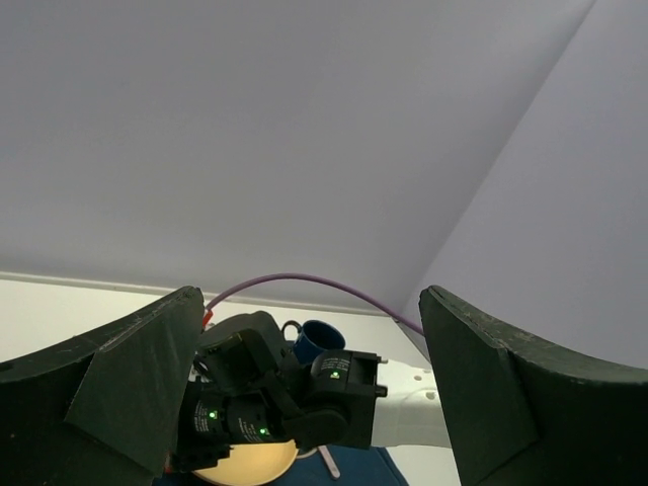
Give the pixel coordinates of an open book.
The camera can't see the open book from here.
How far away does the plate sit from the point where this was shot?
approx. 20.6 in
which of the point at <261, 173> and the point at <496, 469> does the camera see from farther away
the point at <261, 173>
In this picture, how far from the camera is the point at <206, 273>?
approx. 32.6 in
